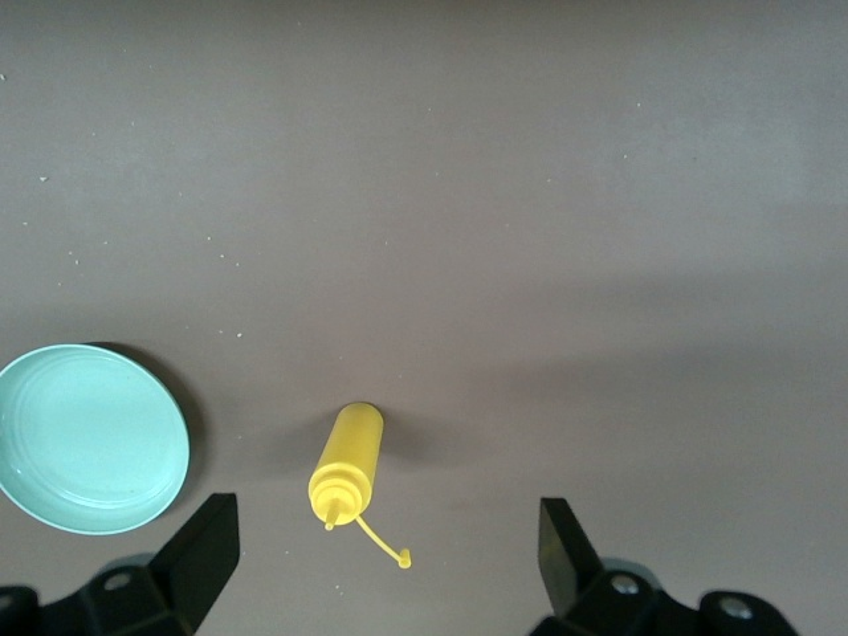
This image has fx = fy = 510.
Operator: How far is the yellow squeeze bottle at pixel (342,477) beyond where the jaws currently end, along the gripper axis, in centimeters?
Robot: 20.5
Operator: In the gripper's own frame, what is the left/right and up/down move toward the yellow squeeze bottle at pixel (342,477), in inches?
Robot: left 1.9, then down 3.2
